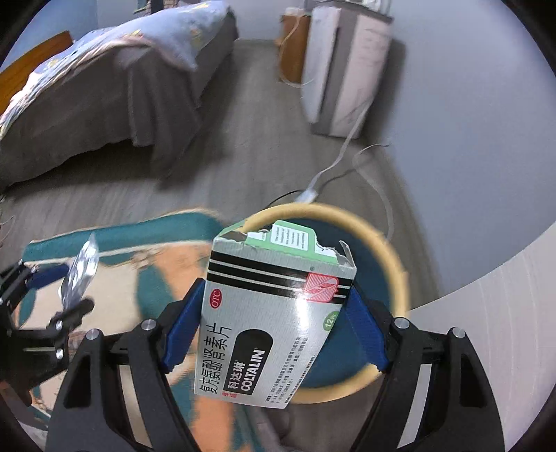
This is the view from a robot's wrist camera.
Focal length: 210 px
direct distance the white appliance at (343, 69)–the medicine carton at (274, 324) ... 83.2 cm
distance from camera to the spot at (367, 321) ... 7.7 cm
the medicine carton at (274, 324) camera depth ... 9.8 cm
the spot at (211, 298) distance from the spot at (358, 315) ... 6.8 cm
